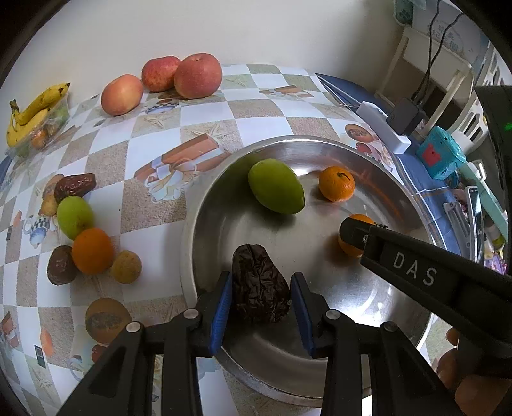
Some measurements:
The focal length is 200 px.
[request] Not the length, the width: how wide is the green fruit at [274, 184]?
(A) 0.036 m (B) 0.059 m (C) 0.096 m (D) 0.156 m
[reply] (A) 0.036 m
[request] which of the steel bowl at [267, 357] and the small orange at [336, 184] does the camera see from farther away
(A) the steel bowl (B) the small orange
[reply] (B) the small orange
[request] distance camera the green fruit at [274, 184]
(A) 0.149 m (B) 0.215 m
[reply] (A) 0.149 m
[request] how far is it the small orange at [336, 184] to the green fruit at [274, 184]
(A) 0.089 m (B) 0.042 m (C) 0.061 m (D) 0.029 m
[reply] (C) 0.061 m
